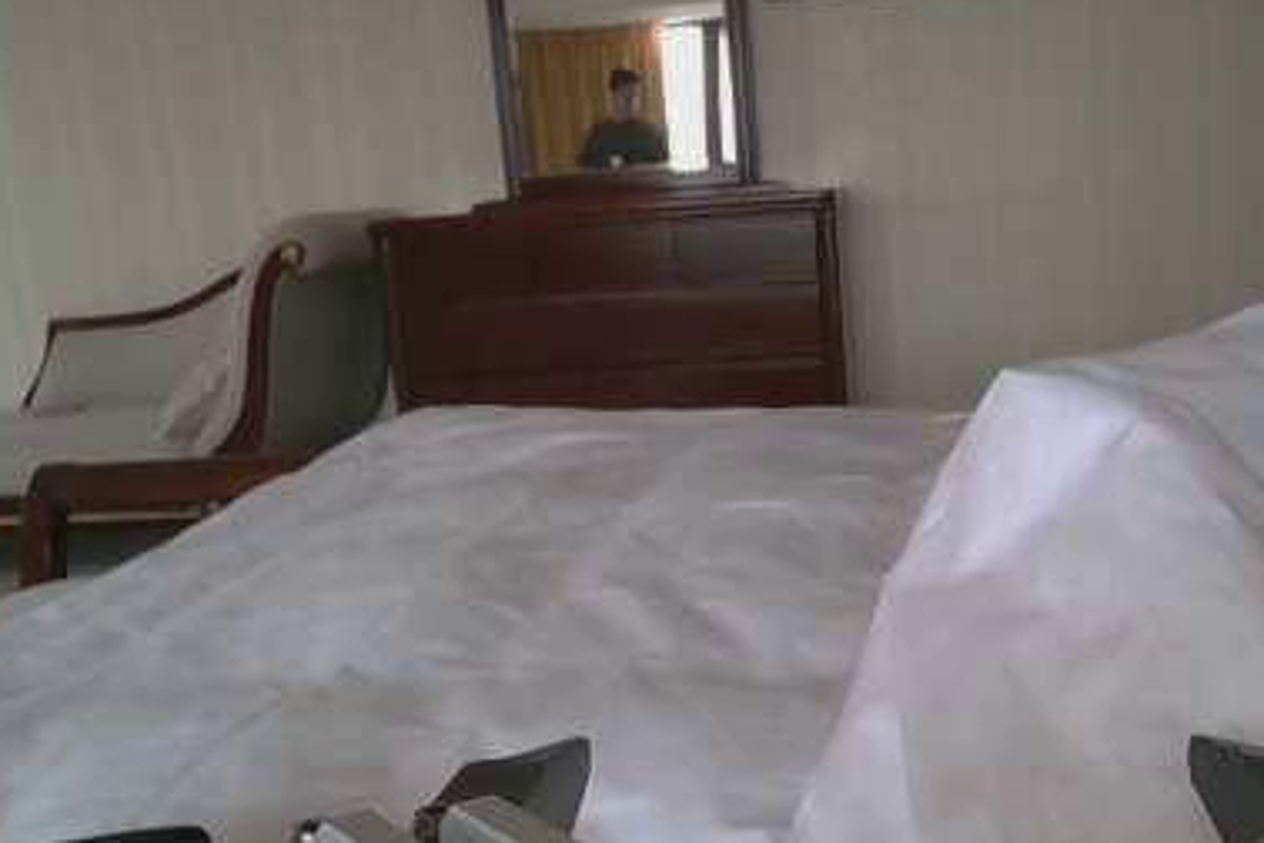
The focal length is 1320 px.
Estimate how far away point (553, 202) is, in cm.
338.7
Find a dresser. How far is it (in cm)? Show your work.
Location: (596, 296)
Edges: (389, 296), (837, 296)
Size in the image = 837 - 389 = 448 px
Physical size: about 112.1 cm
Distance from the camera = focal length * physical size / size in the image = 1320 * 112.1 / 448 = 330.3 cm
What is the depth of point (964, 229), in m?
3.625
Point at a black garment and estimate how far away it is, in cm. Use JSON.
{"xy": [620, 142], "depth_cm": 361.4}
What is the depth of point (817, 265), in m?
3.214
